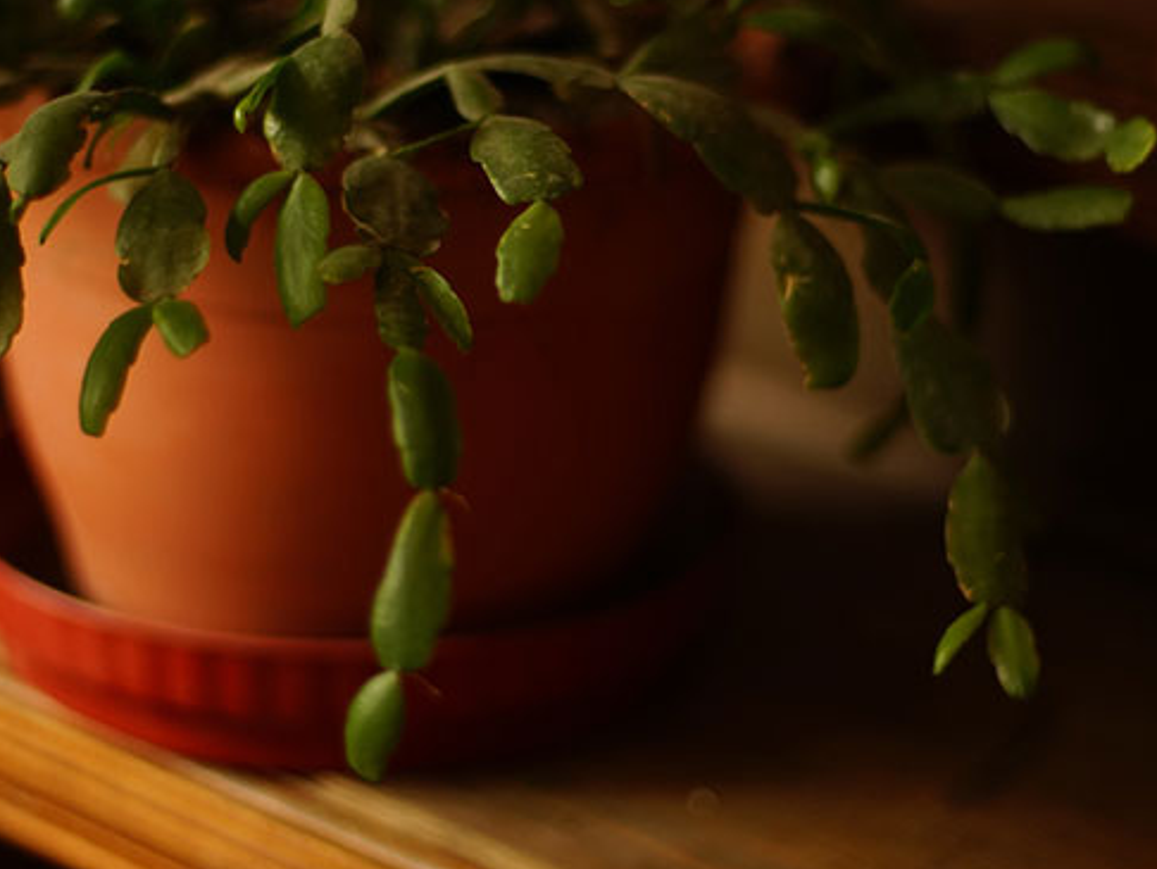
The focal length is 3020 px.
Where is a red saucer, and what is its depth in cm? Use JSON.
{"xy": [315, 674], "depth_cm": 56.8}
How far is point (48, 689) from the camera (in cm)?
59.4
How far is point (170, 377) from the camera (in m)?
0.551
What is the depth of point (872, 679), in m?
0.628
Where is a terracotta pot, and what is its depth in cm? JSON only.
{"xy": [313, 417], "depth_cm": 55.0}
